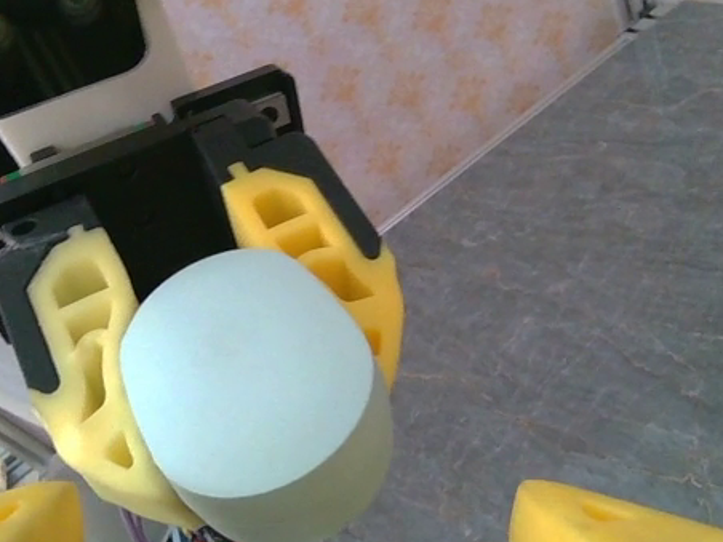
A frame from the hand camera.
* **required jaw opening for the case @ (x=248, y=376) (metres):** 0.038
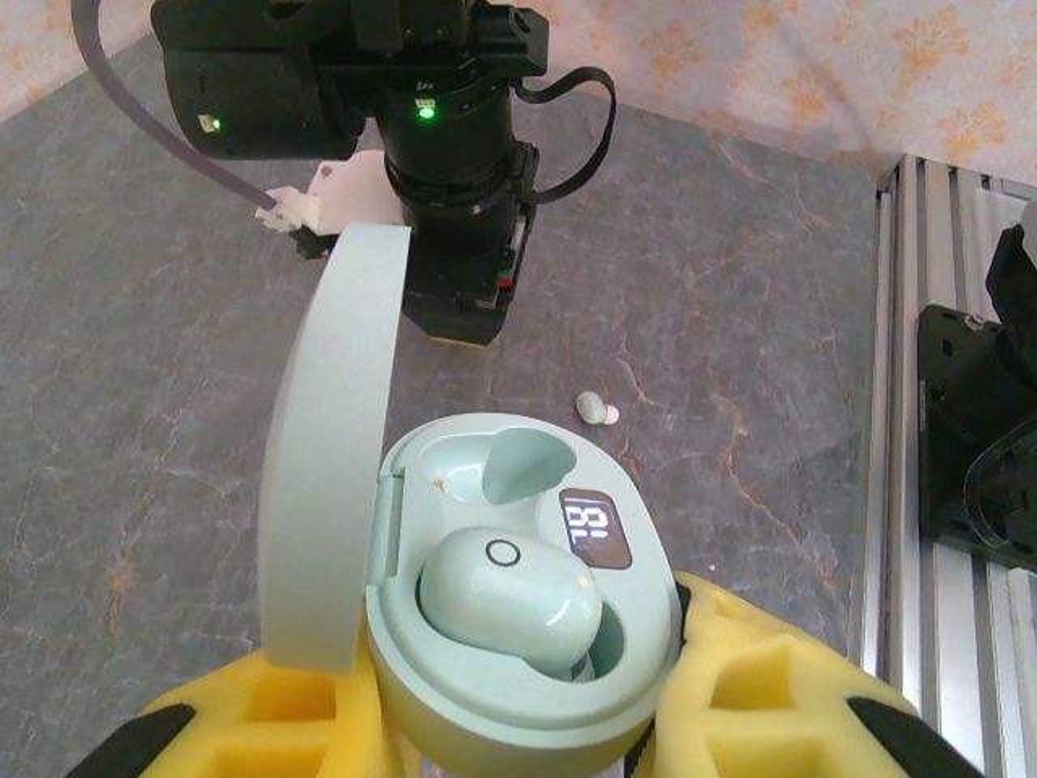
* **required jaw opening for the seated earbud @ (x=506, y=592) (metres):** 0.014
